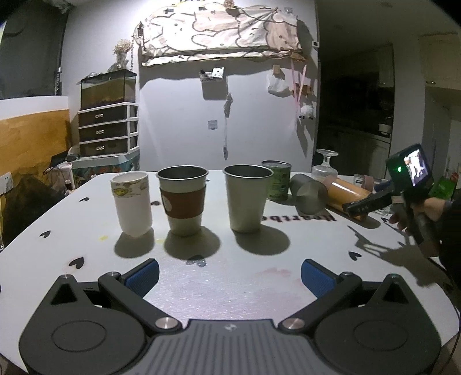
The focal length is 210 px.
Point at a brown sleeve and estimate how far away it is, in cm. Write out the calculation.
Location: (183, 200)
Opposite edges: (163, 204), (203, 202)
Apparent size = √((203 − 163)² + (204 − 202)²) = 40 px
Physical size ≈ 6.6 cm
Depth = focal length × physical size / apparent size = 210 × 6.6 / 40 = 34.6 cm
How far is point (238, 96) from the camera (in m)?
1.17
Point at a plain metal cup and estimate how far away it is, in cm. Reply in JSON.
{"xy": [248, 198], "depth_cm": 34.1}
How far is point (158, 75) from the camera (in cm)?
107.2
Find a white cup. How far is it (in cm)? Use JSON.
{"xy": [132, 208], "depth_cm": 31.8}
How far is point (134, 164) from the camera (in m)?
1.19
